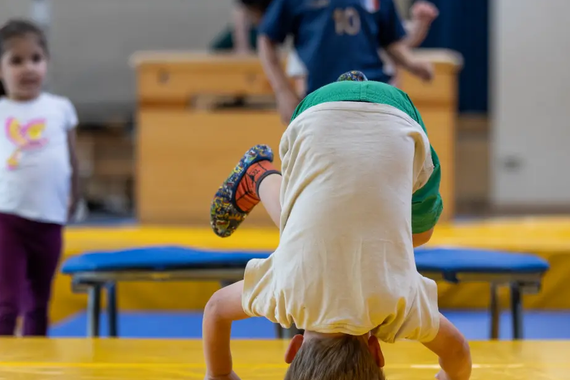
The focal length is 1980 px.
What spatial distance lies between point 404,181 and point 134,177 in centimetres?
1503

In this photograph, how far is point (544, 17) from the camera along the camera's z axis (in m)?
17.9

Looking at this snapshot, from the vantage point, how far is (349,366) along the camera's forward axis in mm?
3194

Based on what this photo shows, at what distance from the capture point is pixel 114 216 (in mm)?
16813

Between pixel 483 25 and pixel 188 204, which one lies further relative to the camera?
pixel 483 25

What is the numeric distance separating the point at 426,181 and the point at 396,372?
71cm

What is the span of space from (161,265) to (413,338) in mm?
2774

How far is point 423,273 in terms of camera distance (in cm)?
608

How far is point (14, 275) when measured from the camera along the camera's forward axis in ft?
19.7

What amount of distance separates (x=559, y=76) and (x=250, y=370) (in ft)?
45.5

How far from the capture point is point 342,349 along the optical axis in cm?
317

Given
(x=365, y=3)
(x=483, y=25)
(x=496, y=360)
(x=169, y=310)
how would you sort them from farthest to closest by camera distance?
1. (x=483, y=25)
2. (x=169, y=310)
3. (x=365, y=3)
4. (x=496, y=360)

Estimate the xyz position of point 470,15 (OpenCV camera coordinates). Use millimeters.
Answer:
(1694, -1597, 18103)

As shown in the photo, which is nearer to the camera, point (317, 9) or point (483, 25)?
point (317, 9)

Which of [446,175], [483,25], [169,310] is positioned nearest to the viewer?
[169,310]

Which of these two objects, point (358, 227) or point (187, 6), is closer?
point (358, 227)

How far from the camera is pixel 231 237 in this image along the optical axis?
339 inches

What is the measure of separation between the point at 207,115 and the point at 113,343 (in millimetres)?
6251

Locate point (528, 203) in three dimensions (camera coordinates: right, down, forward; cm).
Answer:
(222, 12, 1808)

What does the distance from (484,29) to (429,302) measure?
14979mm

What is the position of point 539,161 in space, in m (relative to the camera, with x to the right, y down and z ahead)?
(2.32, -0.26, 18.01)

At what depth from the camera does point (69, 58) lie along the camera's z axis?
18.5 meters

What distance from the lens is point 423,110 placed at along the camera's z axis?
11.0 m
